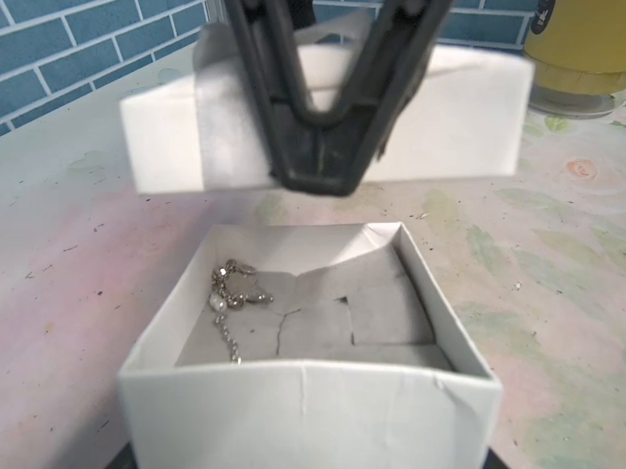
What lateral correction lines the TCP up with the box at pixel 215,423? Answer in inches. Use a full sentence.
Compared with the fingertips, the box at pixel 215,423 sits off to the side by 0.6 inches left.
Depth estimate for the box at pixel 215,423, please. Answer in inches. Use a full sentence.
The z-distance from the camera to the box at pixel 215,423 is 2.4 inches.
